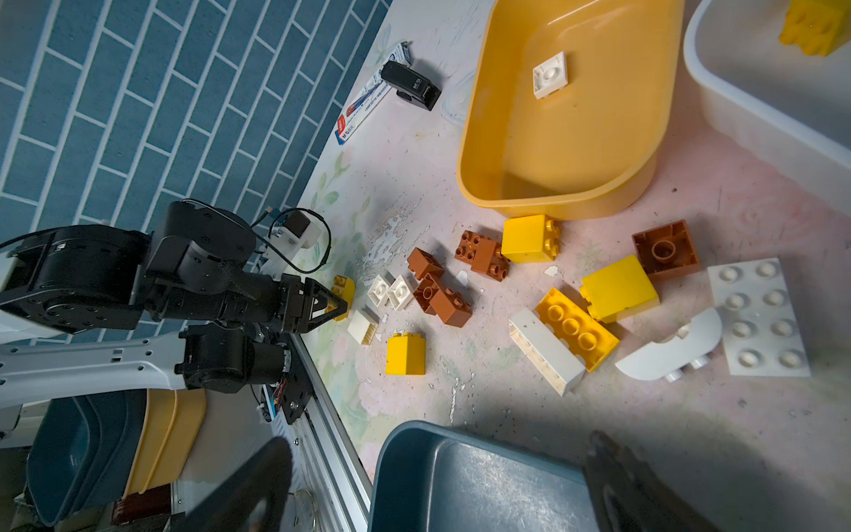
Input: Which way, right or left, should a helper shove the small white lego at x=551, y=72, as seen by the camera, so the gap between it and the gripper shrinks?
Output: left
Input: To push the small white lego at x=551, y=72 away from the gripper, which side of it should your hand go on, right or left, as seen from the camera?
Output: left
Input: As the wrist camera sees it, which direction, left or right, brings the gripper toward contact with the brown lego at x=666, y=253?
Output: right
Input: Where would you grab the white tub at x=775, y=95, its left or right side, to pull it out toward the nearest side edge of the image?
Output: right
